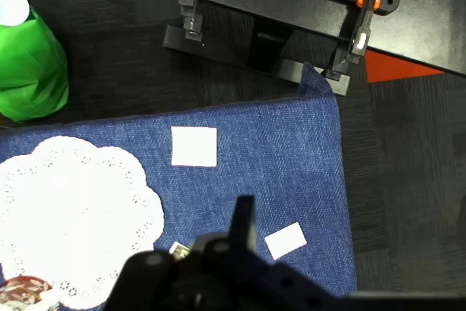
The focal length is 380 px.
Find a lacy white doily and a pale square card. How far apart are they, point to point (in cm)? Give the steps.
Lacy white doily: pixel (68, 222), depth ≈ 53.9 cm
Pale square card: pixel (194, 147), depth ≈ 55.7 cm
Difference across the image ≈ 20.6 cm
Depth difference = 55.7 - 53.9 = 1.8 cm
Straight-line distance = √(difference across the image² + depth difference²) = √(20.6² + 1.8²) = 20.7 cm
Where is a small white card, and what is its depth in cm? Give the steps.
Position in the image: (286, 240)
Edges: (268, 249), (302, 232)
Apparent size = √((302 - 268)² + (249 - 232)²) = 38 px
Physical size ≈ 5.8 cm
Distance from the camera = focal length · physical size / apparent size = 380 · 5.8 / 38 = 58.0 cm
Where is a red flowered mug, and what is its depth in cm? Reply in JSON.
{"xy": [15, 300], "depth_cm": 47.8}
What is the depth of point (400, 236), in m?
1.437
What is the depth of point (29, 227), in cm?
53.2
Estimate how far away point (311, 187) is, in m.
0.587
